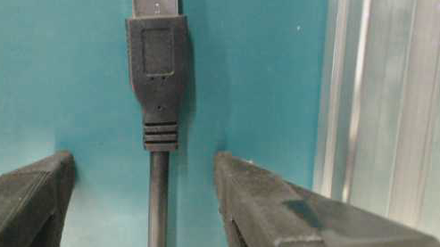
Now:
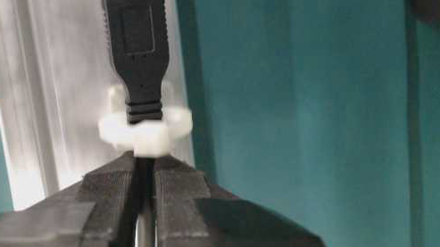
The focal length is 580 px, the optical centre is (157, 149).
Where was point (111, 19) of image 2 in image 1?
moved
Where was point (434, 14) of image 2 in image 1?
out of view
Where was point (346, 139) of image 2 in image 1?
out of view
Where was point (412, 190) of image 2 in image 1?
out of view
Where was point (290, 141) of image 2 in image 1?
out of view
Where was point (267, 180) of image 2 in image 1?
out of view
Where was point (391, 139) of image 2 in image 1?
out of view
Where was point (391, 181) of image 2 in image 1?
out of view
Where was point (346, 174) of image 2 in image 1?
out of view
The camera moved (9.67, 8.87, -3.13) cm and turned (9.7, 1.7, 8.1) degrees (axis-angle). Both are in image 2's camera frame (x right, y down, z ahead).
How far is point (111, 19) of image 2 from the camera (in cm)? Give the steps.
Same point in image 1: it moved, so can't triangulate
Depth ≈ 15.1 cm
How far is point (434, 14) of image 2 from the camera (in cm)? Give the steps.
Same point in image 1: out of view, so can't triangulate
Depth ≈ 20.2 cm
